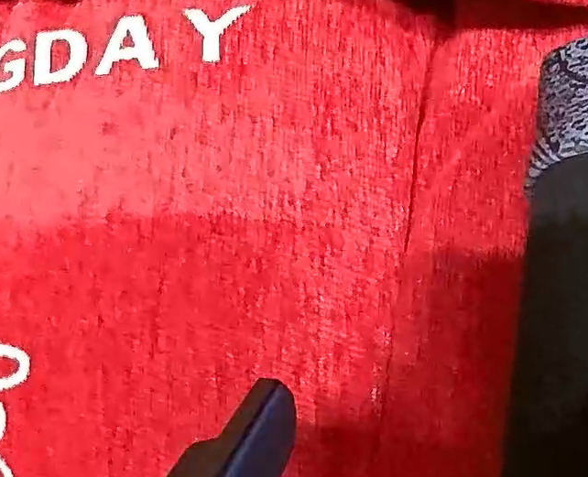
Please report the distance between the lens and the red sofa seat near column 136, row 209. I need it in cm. 21.3 cm
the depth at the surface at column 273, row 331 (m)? 0.197 m
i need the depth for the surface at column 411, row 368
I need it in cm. 18.3 cm
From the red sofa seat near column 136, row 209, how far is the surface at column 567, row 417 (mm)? 168 mm
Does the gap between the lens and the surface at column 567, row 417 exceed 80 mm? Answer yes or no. Yes
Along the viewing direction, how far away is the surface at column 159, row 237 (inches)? 8.3 in
